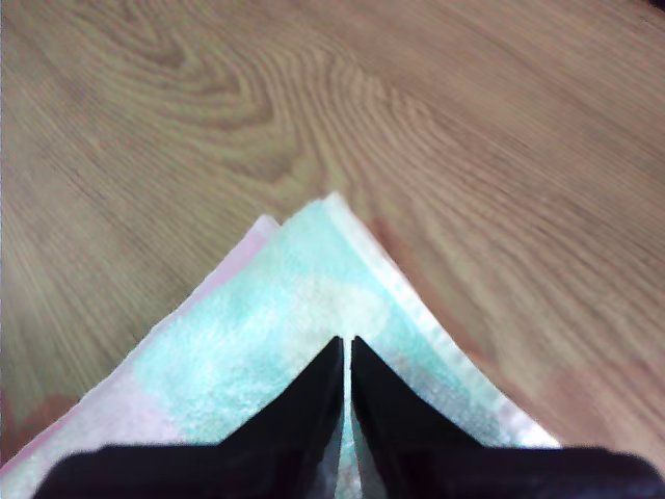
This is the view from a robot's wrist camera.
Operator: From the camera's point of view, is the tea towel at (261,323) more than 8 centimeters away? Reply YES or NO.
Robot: YES.
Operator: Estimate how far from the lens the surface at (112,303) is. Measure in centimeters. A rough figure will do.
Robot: 18 centimeters.
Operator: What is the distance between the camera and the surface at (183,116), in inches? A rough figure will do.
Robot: 8 inches.
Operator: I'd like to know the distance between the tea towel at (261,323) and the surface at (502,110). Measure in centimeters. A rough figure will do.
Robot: 12 centimeters.
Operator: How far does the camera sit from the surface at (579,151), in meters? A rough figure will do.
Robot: 0.16 meters.
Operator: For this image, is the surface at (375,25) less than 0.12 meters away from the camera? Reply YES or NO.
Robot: NO.
